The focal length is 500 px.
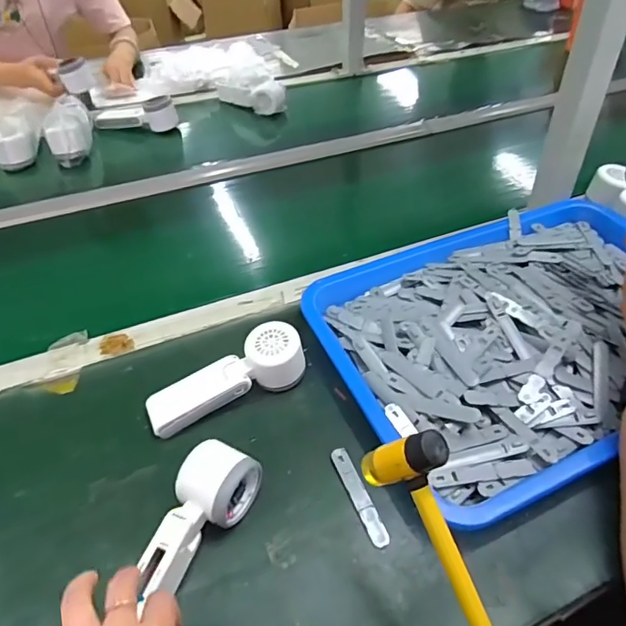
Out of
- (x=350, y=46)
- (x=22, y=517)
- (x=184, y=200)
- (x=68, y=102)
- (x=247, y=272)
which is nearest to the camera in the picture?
(x=22, y=517)

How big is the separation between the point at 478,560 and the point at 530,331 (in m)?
0.24

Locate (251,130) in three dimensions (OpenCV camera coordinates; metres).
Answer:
(-0.142, -0.422, 1.153)

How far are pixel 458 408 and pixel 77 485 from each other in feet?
1.18

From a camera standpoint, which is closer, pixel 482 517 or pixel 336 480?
pixel 482 517

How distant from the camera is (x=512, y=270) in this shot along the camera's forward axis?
0.62m

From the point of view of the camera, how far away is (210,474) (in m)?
0.44

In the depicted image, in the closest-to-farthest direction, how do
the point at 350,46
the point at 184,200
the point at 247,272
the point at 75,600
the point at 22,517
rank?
the point at 75,600 < the point at 22,517 < the point at 350,46 < the point at 184,200 < the point at 247,272

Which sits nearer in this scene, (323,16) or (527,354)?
(527,354)

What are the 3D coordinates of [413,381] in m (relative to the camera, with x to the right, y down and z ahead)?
(0.102, 0.069, 0.508)

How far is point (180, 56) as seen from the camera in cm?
118.7

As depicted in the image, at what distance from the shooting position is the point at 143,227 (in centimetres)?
164.1

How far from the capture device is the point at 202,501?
43.2 cm

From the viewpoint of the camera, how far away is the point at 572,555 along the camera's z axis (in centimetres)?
42.2

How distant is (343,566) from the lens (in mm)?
428

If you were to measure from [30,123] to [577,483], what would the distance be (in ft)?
3.52

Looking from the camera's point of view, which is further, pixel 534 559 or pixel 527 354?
pixel 527 354

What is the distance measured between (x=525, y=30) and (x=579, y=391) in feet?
5.57

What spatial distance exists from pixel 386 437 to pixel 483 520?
104mm

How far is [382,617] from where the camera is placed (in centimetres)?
40.3

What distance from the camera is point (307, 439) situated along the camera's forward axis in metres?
0.51

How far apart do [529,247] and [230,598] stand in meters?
0.51

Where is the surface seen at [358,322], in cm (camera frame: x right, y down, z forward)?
(5.3, 1.0, 58.8)
